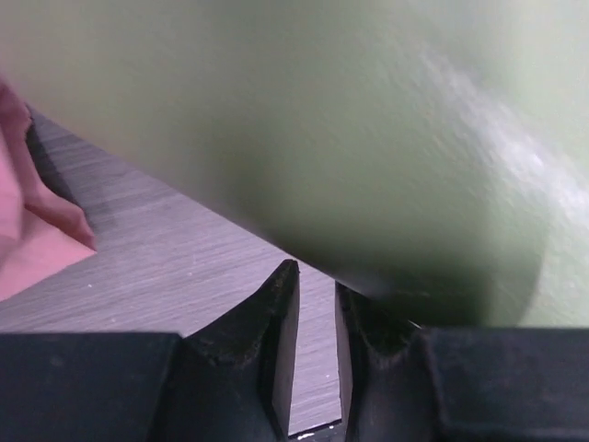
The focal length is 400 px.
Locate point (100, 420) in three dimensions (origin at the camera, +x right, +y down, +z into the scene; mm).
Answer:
(-15, 15, 31)

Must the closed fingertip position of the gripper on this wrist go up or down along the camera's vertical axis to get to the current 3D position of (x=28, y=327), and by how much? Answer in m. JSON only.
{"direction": "down", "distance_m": 0.055}

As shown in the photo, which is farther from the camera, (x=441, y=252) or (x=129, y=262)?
(x=129, y=262)

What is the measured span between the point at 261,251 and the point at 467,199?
0.230 meters

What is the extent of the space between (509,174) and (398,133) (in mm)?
21

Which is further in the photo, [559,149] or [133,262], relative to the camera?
[133,262]

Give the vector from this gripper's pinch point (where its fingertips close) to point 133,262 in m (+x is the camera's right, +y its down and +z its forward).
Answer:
(-0.119, 0.010, 0.135)

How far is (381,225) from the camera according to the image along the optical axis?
82 millimetres

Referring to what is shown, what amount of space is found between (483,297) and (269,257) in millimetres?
222

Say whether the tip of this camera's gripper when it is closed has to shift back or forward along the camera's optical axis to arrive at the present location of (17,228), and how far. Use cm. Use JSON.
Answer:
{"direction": "forward", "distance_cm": 5.8}

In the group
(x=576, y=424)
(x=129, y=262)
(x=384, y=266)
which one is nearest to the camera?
(x=576, y=424)

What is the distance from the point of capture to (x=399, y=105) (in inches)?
2.72

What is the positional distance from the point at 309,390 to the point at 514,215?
299 mm

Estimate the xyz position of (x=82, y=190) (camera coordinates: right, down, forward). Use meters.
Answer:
(-0.137, -0.020, 0.267)

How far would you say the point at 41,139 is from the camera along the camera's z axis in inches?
10.06

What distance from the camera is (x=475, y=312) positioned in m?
0.084

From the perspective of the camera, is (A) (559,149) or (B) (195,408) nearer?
(B) (195,408)

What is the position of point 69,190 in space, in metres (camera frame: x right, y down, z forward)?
(-0.144, -0.020, 0.266)

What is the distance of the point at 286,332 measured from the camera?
0.336 ft

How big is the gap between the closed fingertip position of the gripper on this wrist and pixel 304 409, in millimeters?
235

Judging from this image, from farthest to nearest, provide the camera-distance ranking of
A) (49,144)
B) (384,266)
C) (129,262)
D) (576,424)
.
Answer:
(129,262) > (49,144) > (384,266) > (576,424)

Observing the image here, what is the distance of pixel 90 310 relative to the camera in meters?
0.290

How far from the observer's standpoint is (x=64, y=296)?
0.934 ft

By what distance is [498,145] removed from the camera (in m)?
0.066

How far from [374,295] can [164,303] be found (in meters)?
0.235

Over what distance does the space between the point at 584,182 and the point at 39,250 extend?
26.0 cm

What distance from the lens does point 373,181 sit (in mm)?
77
